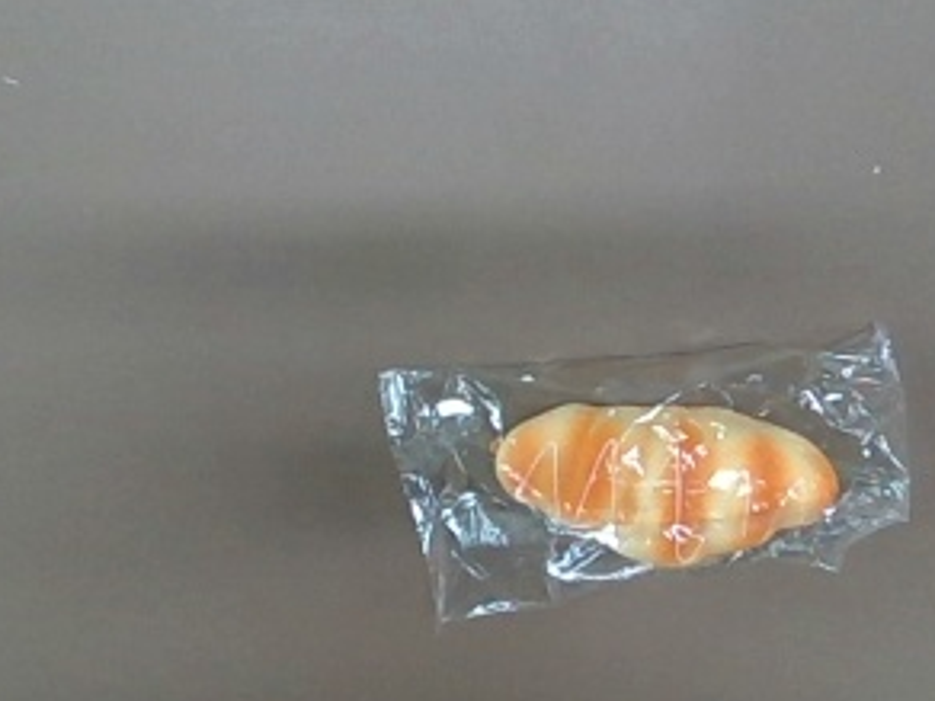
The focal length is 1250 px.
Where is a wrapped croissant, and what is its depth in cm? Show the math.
Position in the image: (667, 481)
Edges: (407, 496), (904, 452)
Apparent span = sqrt((904 - 407)^2 + (496 - 452)^2) = 499 px
Real span ≈ 20.2 cm
Distance = focal length * real span / apparent span = 1250 * 20.2 / 499 = 50.6 cm
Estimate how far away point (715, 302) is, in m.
0.492
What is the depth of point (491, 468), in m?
0.495
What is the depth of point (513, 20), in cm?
46.9
